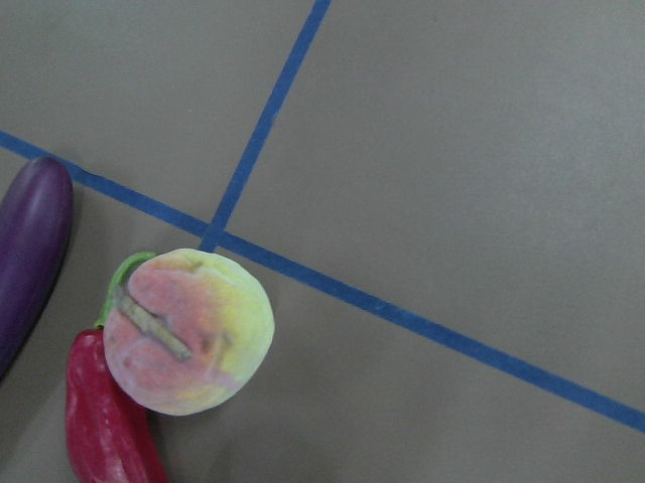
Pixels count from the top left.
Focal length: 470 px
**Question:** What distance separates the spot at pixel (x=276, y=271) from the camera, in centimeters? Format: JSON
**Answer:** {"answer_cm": 27.9}

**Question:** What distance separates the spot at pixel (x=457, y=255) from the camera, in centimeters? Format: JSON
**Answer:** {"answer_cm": 27.1}

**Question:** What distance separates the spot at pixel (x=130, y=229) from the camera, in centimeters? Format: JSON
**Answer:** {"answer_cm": 29.5}

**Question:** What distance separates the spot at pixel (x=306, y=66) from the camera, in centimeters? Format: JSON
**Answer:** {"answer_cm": 30.3}

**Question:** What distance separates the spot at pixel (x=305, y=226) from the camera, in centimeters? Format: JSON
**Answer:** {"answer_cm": 28.3}

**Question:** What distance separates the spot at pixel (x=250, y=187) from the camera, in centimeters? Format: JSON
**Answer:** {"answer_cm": 29.2}

